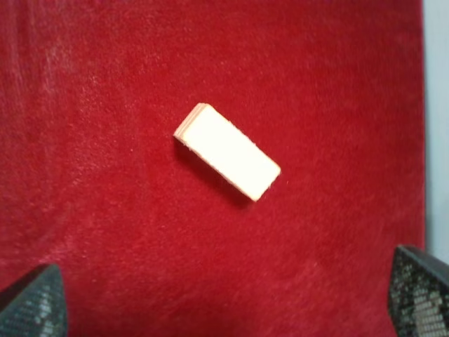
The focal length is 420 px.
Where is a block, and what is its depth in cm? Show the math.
Location: (206, 133)
Endpoints: (214, 168), (243, 133)
Size in pixels = √((243 - 214)² + (168 - 133)²) = 45 px
Actual size ≈ 2.8 cm
Depth = focal length × actual size / size in pixels = 420 × 2.8 / 45 = 26.1 cm
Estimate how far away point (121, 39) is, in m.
0.267
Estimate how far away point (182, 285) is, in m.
0.300
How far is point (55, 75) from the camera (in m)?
0.260
